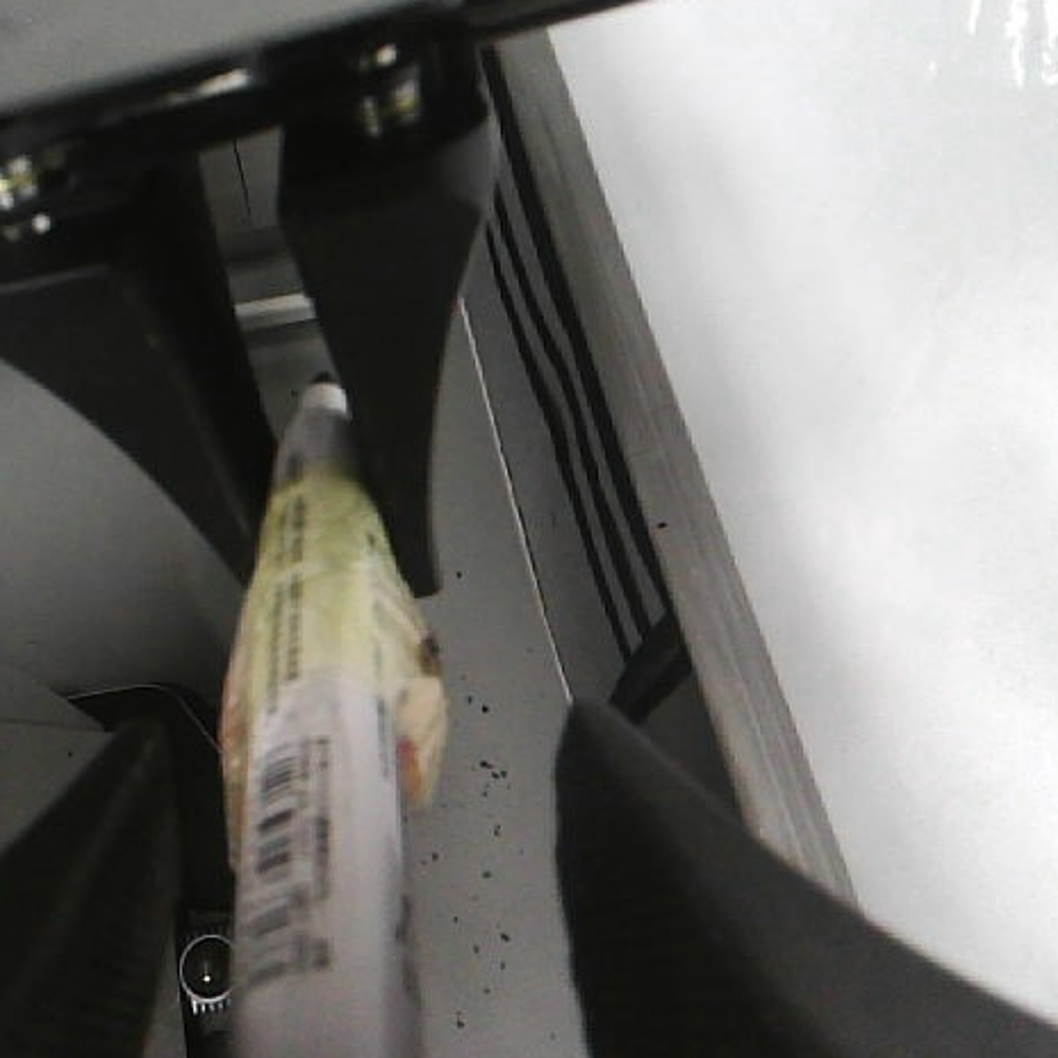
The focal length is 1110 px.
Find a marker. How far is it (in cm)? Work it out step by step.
Pixel: (317, 631)
Opposite edges: (221, 722), (447, 722)
Size in pixels = 447 - 221 = 226 px
Real size ≈ 2.5 cm
Depth = focal length * real size / size in pixels = 1110 * 2.5 / 226 = 12.3 cm
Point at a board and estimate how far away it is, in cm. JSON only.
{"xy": [858, 424], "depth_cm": 27.3}
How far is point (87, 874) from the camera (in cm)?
8.2
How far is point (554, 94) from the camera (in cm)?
37.0
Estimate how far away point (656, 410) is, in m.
0.32
